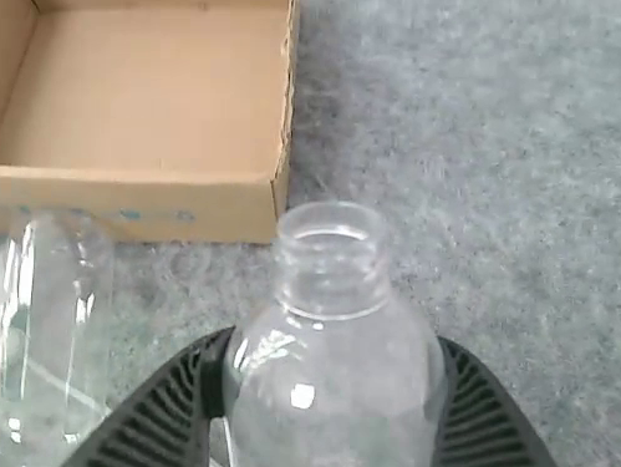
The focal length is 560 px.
Q1. Depth to the cardboard box at 135,95, please.
A1. 30.9 cm

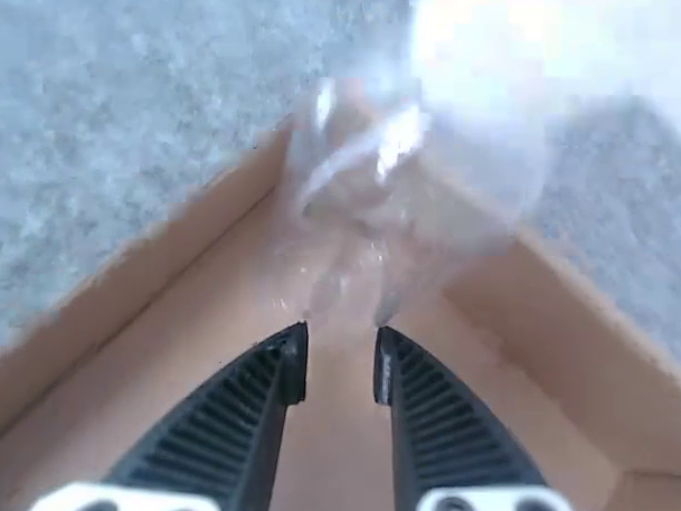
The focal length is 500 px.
Q2. Depth to the cardboard box at 158,277, please.
A2. 17.4 cm

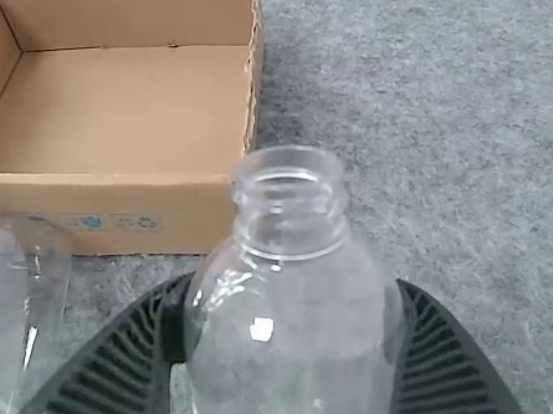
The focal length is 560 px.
Q3. Depth to point 85,51, please.
A3. 38.0 cm

